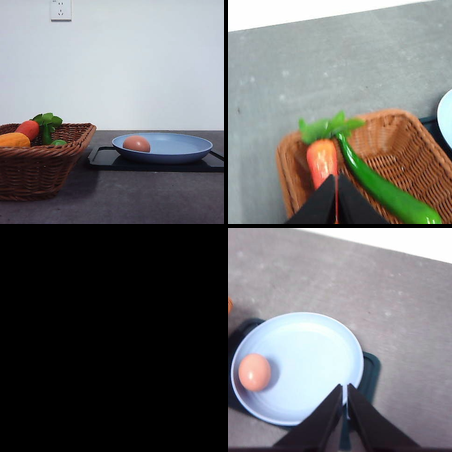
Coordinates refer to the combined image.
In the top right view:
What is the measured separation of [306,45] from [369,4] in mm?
234

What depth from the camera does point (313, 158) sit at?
31.7 centimetres

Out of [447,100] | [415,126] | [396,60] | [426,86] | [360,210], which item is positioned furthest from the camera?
[396,60]

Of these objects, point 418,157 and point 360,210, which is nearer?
point 360,210

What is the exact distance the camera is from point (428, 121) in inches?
17.39

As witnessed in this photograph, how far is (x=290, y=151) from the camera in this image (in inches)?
13.18

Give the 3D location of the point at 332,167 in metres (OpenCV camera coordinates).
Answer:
(-0.009, 0.068, 0.316)

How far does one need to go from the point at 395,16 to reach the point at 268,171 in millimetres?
533

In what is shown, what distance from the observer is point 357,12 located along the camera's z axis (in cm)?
72.3

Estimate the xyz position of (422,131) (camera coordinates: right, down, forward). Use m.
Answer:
(0.109, 0.026, 0.348)

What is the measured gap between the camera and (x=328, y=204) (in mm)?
94

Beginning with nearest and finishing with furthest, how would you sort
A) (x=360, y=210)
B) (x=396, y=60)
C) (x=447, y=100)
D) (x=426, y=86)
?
(x=360, y=210) → (x=447, y=100) → (x=426, y=86) → (x=396, y=60)

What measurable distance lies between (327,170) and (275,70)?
1.017 feet

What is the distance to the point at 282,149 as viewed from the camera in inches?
12.91

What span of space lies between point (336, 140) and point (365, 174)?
5.7cm

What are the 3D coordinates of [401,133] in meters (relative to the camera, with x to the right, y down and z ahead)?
(0.087, 0.031, 0.375)

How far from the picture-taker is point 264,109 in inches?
18.60

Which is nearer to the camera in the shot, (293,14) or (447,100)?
(447,100)

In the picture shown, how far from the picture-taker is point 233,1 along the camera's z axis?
0.617 m

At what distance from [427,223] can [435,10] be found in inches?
24.22

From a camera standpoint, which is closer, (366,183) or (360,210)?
(360,210)

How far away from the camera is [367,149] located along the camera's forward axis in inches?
15.22

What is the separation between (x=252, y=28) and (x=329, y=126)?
0.455 m
